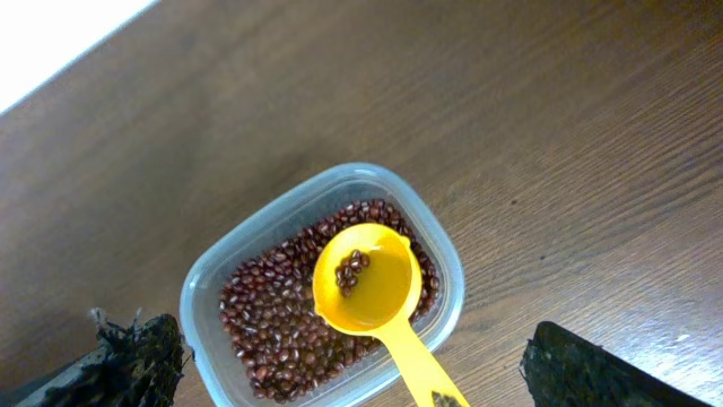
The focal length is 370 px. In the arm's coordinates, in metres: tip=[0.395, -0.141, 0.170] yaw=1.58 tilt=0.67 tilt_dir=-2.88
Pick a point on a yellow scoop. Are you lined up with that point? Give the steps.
Yellow scoop: pixel (369, 314)
Going straight down, the gripper lands at: (398, 309)
Gap right in the image ~ -0.017 m
Gap up in the image ~ -0.005 m
Image right, in the arm's axes = (cos(yaw), sin(yaw)) = (cos(1.58), sin(1.58)) = (-0.009, 1.000)
Image up, in the arm's axes = (-sin(yaw), cos(yaw)) = (-1.000, -0.009)
Move = gap right * image right + gap up * image up = -0.017 * (-0.009, 1.000) + (-0.005) * (-1.000, -0.009) = (0.005, -0.017) m
Target = tip + move = (0.395, -0.141) + (0.005, -0.017) = (0.400, -0.158) m
Distance to move = sqrt(0.005**2 + (-0.017)**2) = 0.018 m
Lined up (within 0.02 m)? 0.018 < 0.02, so yes
